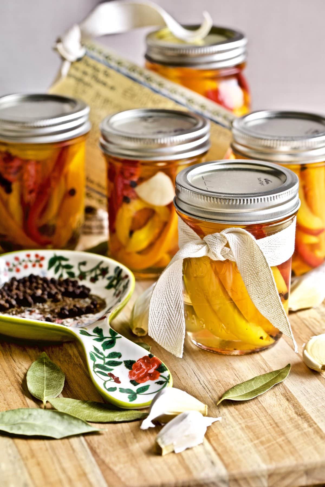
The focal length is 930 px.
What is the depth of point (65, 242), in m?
0.706
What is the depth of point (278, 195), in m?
0.539
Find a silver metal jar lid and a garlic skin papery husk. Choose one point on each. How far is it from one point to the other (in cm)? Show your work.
Silver metal jar lid: at (237, 192), depth ≈ 55.4 cm
Garlic skin papery husk: at (171, 406), depth ≈ 51.0 cm
Gap in the image plane ≈ 12.7 cm
Depth gap = 55.4 − 51.0 = 4.4 cm
Total distance = √(gap in the image plane² + depth gap²) = √(12.7² + 4.4²) = 13.4 cm
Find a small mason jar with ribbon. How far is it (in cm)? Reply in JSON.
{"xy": [229, 259], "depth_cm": 54.2}
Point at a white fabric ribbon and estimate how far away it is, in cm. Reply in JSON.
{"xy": [248, 269], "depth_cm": 53.6}
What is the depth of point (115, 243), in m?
0.672
